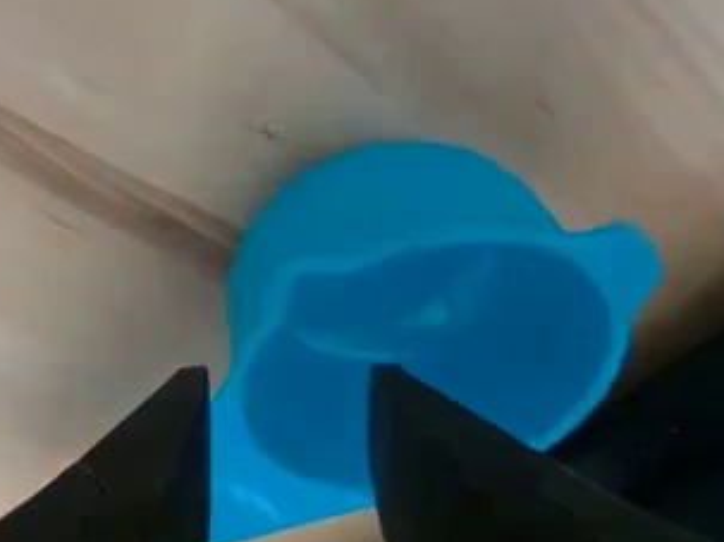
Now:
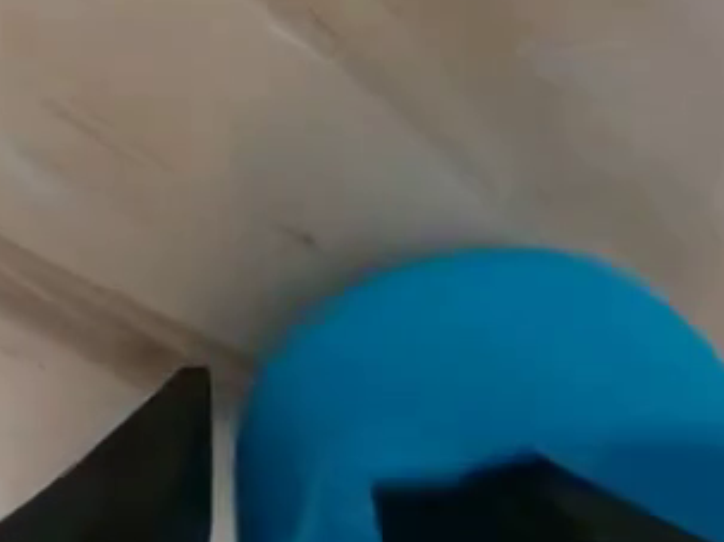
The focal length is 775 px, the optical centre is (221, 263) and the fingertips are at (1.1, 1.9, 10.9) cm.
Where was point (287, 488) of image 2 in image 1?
[264, 298]
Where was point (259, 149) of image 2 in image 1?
[230, 69]
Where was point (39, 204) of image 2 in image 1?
[80, 110]
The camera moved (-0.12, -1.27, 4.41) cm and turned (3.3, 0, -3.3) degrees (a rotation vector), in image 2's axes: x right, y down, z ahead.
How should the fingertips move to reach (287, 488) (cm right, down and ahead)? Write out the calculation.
In image 1: (264, 298)
Lens distortion: small
Without the rotation = (264, 298) rotated by (-3.3, 0, 3.3) degrees = (261, 345)
Parallax in y = 345 - 488 = -143 px
Pixels from centre = 345 - 263 = 82 px
Depth = (focal length × move down - pixels from centre × move ahead) / parallax = (775 × (-1.27) - 82 × 4.41) / (-143) = (-984.25 - 361.62) / (-143) = -1345.87 / (-143) = 9.4 cm
Right of the camera = (x - centre x) × depth / focal length = (287 - 221) × 9.4 / 775 = 0.8 cm
Down from the camera = (y - centre y) × depth / focal length = (488 - 263) × 9.4 / 775 = 2.7 cm
Offset = (right, down, depth) - fingertips = (0.8, 2.7, 9.4) - (1.1, 1.9, 10.9) = (-0.3, 0.8, -1.5) cm
Between the fingers? yes
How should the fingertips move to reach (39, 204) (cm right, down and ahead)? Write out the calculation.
In image 1: (80, 110)
Lens distortion: small
Without the rotation = (80, 110) rotated by (-3.3, 0, 3.3) degrees = (89, 148)
Parallax in y = 148 - 204 = -56 px
Pixels from centre = 148 - 263 = -115 px
Depth = (focal length × move down - pixels from centre × move ahead) / parallax = (775 × (-1.27) - (-115) × 4.41) / (-56) = (-984.25 - (-507.15)) / (-56) = -477.1 / (-56) = 8.5 cm
Right of the camera = (x - centre x) × depth / focal length = (39 - 221) × 8.5 / 775 = -2.0 cm
Down from the camera = (y - centre y) × depth / focal length = (204 - 263) × 8.5 / 775 = -0.6 cm
Offset = (right, down, depth) - fingertips = (-2.0, -0.6, 8.5) - (1.1, 1.9, 10.9) = (-3.1, -2.5, -2.4) cm
Between the fingers? no
